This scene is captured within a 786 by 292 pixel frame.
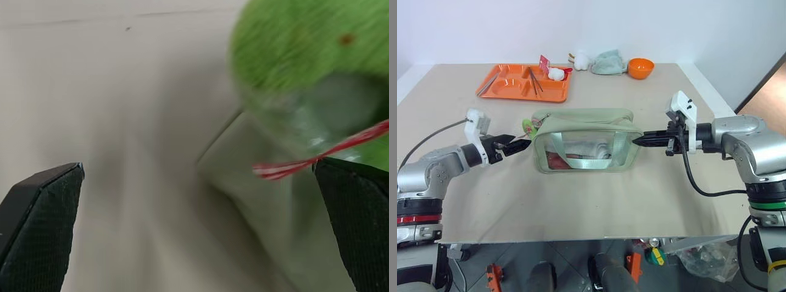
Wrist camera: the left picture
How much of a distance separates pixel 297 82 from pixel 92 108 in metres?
0.115

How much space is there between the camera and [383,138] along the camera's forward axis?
4.01 inches

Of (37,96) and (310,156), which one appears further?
(37,96)

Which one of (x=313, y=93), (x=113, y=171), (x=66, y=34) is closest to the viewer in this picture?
(x=313, y=93)

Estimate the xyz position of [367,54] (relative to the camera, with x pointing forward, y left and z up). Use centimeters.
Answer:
(9.9, -5.0, 2.6)

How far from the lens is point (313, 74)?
9.8cm

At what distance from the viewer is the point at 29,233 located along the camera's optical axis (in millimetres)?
64

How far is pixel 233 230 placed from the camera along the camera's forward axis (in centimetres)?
16.8

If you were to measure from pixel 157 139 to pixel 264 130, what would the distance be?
88 mm

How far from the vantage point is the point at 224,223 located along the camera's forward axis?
16.8 centimetres

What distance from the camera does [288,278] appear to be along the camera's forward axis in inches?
6.13

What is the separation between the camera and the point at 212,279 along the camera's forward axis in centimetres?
14.7

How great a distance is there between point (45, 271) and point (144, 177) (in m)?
0.096

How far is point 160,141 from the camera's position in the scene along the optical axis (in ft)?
0.600

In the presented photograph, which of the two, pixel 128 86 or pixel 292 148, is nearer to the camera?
pixel 292 148

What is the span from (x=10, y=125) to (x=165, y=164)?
3.06 inches

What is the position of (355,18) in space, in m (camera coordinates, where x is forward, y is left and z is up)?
(0.100, -0.047, 0.037)

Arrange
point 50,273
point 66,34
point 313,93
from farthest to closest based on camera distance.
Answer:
point 66,34, point 313,93, point 50,273

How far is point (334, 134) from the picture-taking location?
10.1 centimetres

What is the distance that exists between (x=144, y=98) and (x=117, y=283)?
0.355 feet

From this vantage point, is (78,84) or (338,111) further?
(78,84)

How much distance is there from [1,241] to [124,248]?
0.084 metres

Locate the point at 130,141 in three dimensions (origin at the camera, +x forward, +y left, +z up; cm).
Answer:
(17.4, 3.4, 0.2)
